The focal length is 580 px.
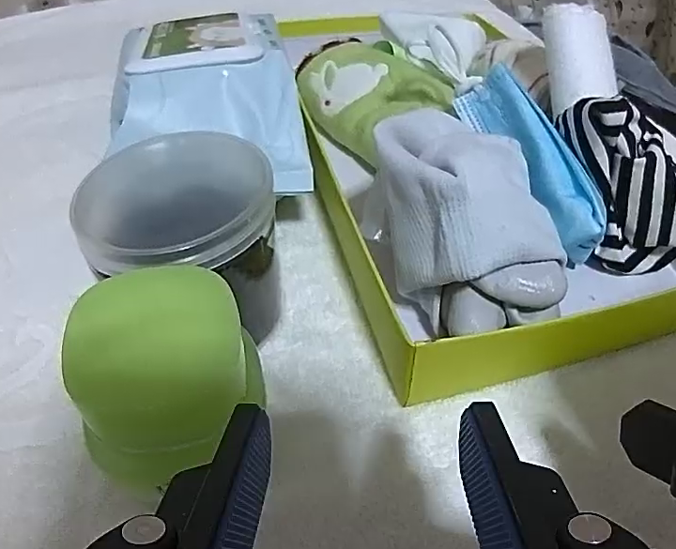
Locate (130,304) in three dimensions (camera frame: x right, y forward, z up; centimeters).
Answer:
(-5.4, 14.4, -0.8)

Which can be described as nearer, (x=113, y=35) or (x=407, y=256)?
(x=407, y=256)

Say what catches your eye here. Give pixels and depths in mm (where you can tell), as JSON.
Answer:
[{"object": "green-lidded jar", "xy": [157, 364], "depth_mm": 133}, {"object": "clear-lidded jar", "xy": [176, 214]}, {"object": "green garment", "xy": [363, 92], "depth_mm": 276}]

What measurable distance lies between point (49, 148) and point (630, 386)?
12.98 inches

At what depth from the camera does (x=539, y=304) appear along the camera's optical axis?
18.4 cm

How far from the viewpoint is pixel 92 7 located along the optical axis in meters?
0.50

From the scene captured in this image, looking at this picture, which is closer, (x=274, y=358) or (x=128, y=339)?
(x=128, y=339)

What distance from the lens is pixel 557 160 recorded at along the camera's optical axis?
206 mm

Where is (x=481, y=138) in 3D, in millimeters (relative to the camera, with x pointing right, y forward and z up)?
(49, 190, 47)

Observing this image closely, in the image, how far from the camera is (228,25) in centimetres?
27.7

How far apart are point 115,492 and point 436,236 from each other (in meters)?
0.13

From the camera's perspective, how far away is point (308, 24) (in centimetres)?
36.8

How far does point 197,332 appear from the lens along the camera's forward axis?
0.459 ft

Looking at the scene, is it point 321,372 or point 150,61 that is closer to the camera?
point 321,372

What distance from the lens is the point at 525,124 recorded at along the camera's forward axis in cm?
21.3

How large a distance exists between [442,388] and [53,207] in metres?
0.21

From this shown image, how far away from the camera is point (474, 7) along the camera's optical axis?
1.654 feet

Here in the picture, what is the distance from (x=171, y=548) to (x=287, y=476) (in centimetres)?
10.1
